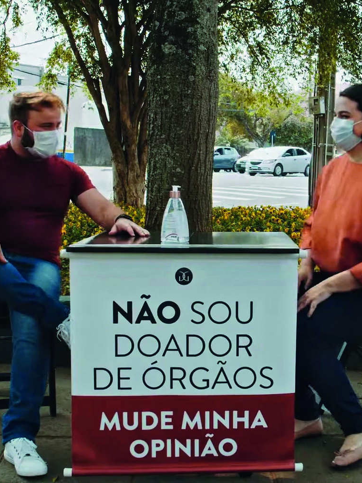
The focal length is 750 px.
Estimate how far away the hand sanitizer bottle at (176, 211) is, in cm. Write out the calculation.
Edge pixels: (174, 185), (174, 244)
True size ≈ 25.7 cm
Apparent size = 244 - 185 = 59 px
Depth = focal length * true size / apparent size = 750 * 25.7 / 59 = 326.7 cm
